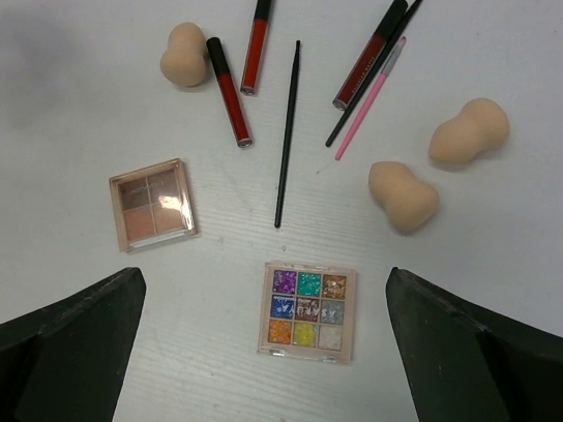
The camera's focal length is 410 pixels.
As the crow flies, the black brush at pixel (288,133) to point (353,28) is 108 mm.
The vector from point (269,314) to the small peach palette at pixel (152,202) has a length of 136 mm.
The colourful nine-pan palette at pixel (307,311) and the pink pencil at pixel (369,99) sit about 176 mm from each other.
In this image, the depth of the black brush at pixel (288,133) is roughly 341 mm.
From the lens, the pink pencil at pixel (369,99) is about 335 mm away.
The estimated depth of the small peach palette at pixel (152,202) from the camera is 343 mm.
